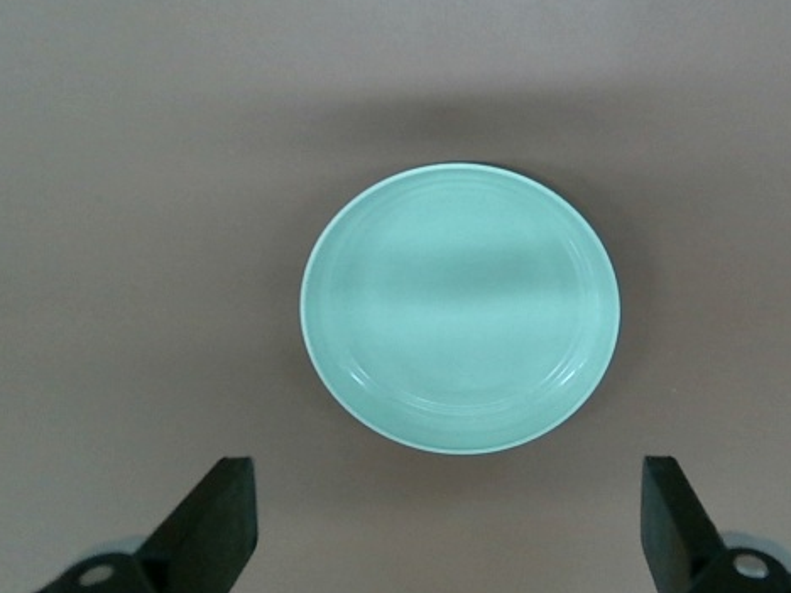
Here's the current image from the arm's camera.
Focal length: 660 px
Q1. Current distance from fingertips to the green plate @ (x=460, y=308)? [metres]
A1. 0.265

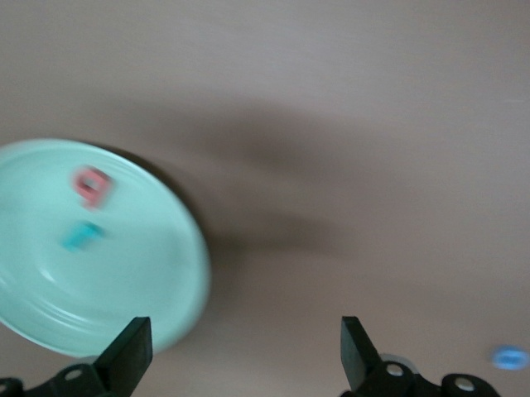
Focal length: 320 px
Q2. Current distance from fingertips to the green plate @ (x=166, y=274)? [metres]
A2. 0.141

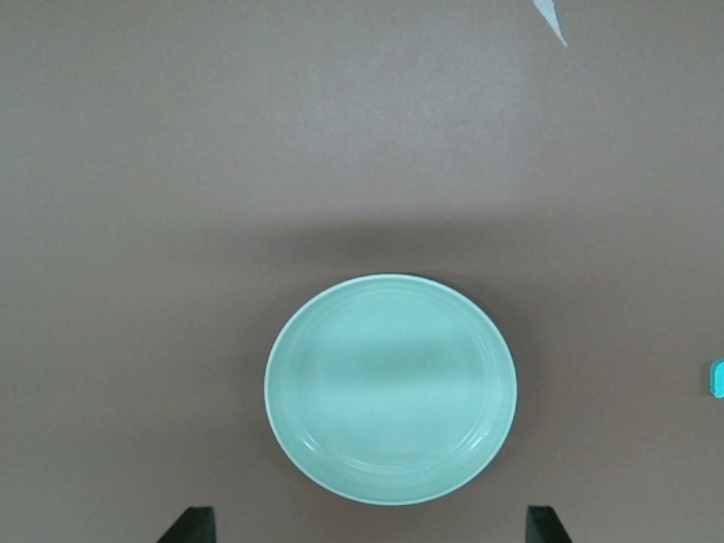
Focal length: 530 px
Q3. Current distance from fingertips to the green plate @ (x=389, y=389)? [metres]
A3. 0.272

